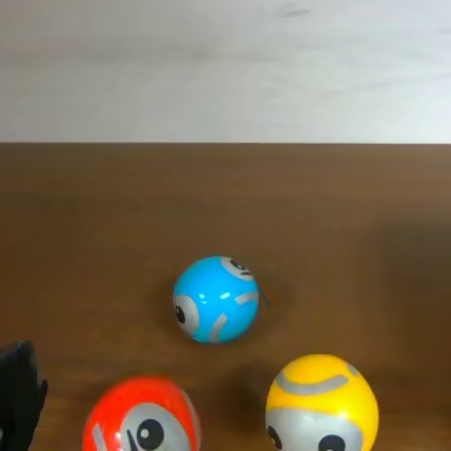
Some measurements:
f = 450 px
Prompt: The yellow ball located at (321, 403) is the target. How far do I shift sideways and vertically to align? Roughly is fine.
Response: 3 cm to the right and 11 cm down

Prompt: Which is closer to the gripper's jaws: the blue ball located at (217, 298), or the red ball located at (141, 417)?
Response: the red ball

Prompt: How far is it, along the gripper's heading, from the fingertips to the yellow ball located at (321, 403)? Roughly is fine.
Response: 8 cm

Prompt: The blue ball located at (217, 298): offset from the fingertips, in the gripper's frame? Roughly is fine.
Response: 3 cm to the left, 11 cm down and 16 cm forward

